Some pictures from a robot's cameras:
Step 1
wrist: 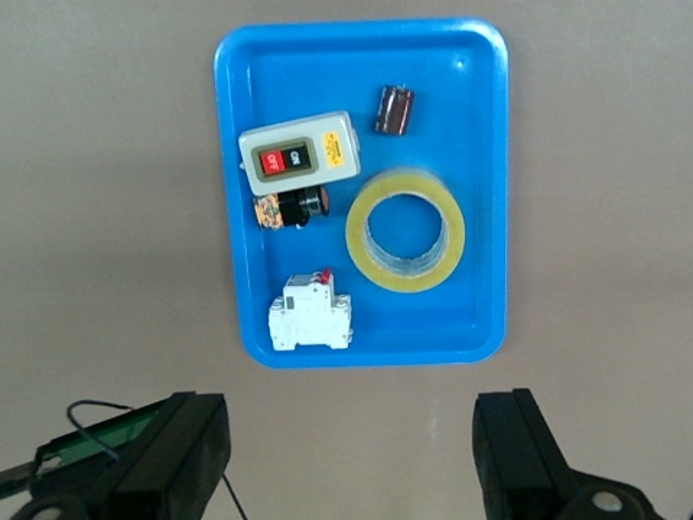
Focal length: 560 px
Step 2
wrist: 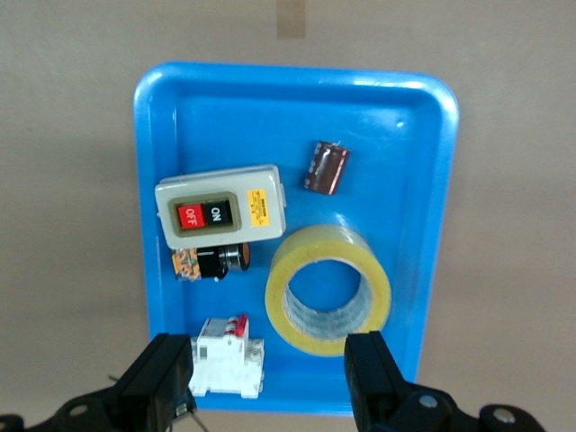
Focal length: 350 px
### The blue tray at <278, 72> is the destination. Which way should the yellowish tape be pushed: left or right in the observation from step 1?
left

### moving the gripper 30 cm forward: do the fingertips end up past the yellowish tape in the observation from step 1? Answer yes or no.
no

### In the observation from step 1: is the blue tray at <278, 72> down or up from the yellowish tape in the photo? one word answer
up

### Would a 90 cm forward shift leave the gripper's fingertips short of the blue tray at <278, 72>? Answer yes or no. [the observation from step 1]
no

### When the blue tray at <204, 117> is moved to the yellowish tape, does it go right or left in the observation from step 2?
right

